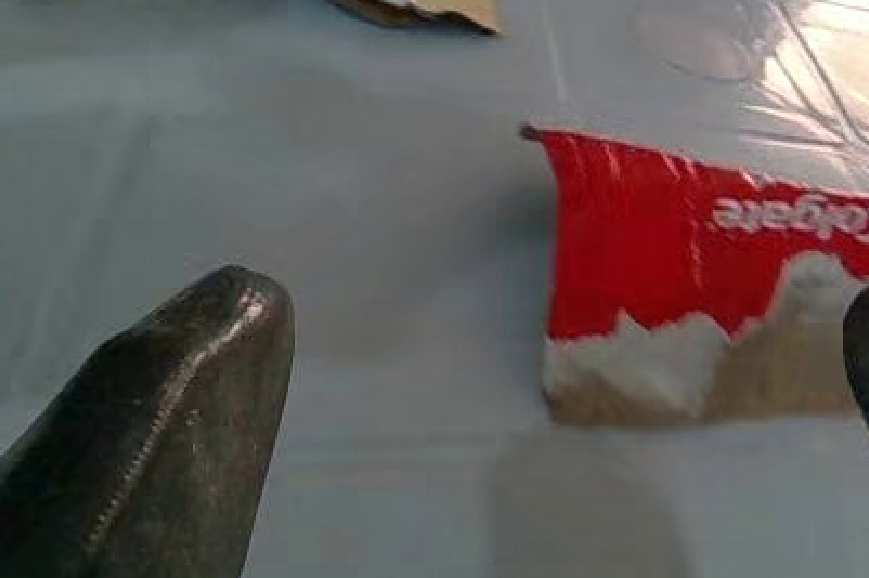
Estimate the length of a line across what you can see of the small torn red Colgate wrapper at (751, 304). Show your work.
True size: about 5.1 cm
Edge pixels: (735, 417), (770, 177)
Size in the image = sqrt((770 - 735)^2 + (417 - 177)^2) = 243 px
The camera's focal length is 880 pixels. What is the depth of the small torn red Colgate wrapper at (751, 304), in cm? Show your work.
Distance = focal length * true size / size in the image = 880 * 5.1 / 243 = 18.5 cm
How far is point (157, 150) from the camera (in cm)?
17.8
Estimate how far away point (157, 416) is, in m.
0.068
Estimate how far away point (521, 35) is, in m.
0.266
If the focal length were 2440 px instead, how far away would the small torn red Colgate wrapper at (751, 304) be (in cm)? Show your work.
Distance = focal length * true size / size in the image = 2440 * 5.1 / 243 = 51.2 cm
